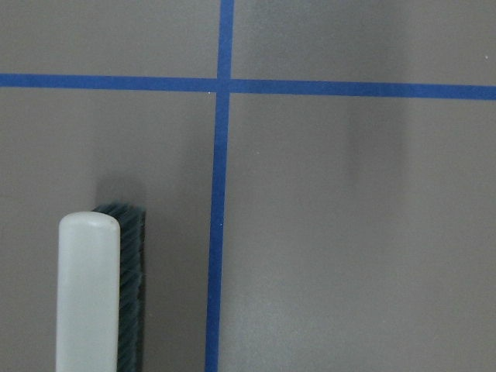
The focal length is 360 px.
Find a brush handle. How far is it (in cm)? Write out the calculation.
Location: (88, 234)
Edges: (58, 291), (118, 292)
Size in the image = sqrt((118 - 58)^2 + (292 - 291)^2) = 60 px
True size: about 3.7 cm
Depth = focal length * true size / size in the image = 360 * 3.7 / 60 = 22.2 cm
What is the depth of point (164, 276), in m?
0.27
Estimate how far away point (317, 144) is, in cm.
26.1
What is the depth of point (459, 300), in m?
0.26
